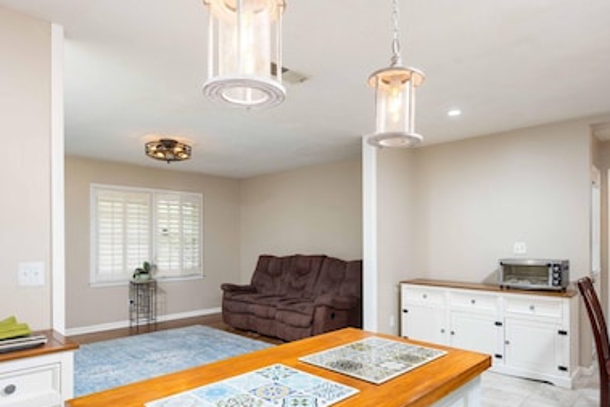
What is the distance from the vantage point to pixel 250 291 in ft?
20.5

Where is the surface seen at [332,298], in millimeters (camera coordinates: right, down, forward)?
(355, 1242, 4905)

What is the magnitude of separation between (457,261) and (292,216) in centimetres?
306

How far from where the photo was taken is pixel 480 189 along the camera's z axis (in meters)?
4.46

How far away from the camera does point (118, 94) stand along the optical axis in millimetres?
3339

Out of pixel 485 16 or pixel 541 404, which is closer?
pixel 485 16

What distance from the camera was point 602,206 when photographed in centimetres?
441

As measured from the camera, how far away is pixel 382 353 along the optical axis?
1.52m

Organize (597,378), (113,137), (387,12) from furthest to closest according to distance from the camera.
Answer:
(113,137) > (597,378) > (387,12)

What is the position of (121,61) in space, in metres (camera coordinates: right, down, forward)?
(-1.24, -0.94, 2.76)

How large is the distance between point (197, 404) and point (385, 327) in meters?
3.64

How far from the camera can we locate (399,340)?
174 cm

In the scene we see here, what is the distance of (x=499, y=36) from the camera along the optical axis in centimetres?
237

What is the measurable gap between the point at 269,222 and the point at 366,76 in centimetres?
458

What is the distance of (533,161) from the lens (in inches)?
162

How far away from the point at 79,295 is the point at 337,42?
531 cm

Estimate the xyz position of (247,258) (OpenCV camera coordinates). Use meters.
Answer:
(-1.13, 1.11, 7.60)

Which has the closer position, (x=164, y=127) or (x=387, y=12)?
(x=387, y=12)

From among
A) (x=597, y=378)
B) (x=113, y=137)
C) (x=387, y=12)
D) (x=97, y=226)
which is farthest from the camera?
(x=97, y=226)

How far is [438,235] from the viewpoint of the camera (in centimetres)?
477

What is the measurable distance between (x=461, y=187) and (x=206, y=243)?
4.56 metres

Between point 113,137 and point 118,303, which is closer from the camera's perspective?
point 113,137

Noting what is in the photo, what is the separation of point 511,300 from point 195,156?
445 centimetres
